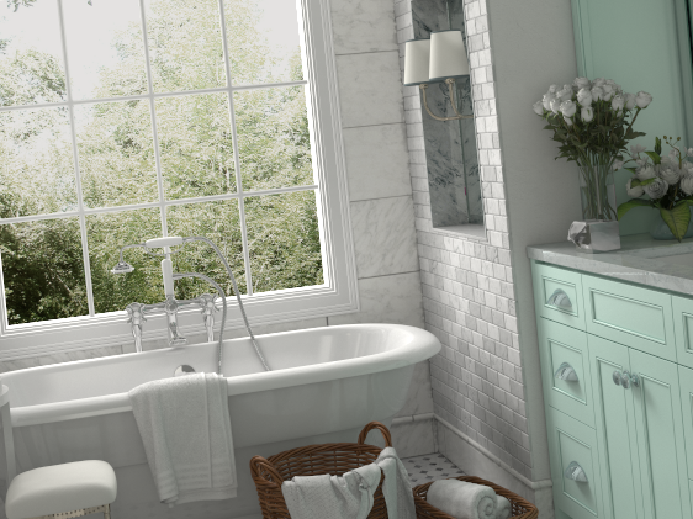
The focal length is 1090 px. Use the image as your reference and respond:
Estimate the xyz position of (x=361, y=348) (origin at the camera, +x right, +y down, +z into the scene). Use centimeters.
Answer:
(7, 40, 510)

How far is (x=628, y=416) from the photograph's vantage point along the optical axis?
3747 mm

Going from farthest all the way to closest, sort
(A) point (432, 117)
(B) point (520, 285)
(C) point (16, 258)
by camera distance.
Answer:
(C) point (16, 258) > (A) point (432, 117) > (B) point (520, 285)

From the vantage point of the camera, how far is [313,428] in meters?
4.43

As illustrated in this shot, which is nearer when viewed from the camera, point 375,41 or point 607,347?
point 607,347

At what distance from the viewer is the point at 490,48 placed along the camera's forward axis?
4.26m

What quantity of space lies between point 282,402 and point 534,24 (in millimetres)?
1795

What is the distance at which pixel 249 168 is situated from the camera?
10.4 m

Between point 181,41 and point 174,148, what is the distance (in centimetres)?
102

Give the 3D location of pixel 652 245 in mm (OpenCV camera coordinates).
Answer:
(1116, -52, 4028)

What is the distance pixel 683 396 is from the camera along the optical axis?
338 centimetres

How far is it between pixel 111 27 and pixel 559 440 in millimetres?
6983

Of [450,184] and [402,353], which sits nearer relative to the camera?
[402,353]

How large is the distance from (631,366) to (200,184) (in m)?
7.12

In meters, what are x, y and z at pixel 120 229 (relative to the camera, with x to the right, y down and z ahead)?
(-2.11, -0.28, 10.17)

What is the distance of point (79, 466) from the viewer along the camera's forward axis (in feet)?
12.7

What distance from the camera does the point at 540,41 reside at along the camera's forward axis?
4307mm

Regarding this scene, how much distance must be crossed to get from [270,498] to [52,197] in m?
6.69

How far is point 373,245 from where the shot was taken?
18.0ft

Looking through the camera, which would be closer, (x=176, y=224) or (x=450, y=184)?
(x=450, y=184)

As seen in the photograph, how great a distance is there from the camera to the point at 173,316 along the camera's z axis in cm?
509

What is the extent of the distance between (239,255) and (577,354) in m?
6.67

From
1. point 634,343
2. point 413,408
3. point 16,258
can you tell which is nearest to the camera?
point 634,343
